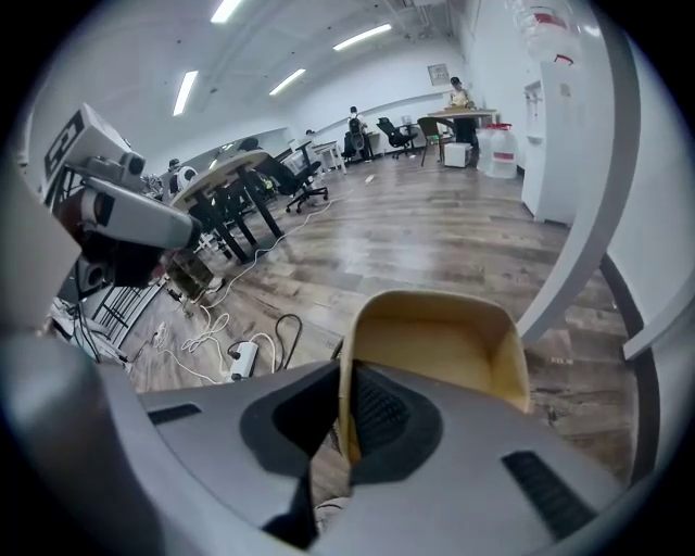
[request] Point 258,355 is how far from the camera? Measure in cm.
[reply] 58 centimetres
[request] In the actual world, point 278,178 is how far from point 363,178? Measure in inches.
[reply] 49 inches
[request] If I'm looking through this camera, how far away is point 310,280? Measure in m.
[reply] 0.81 metres
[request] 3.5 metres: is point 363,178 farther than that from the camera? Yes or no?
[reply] no
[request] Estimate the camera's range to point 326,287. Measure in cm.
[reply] 74 centimetres
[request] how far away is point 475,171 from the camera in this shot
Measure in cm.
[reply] 134 centimetres
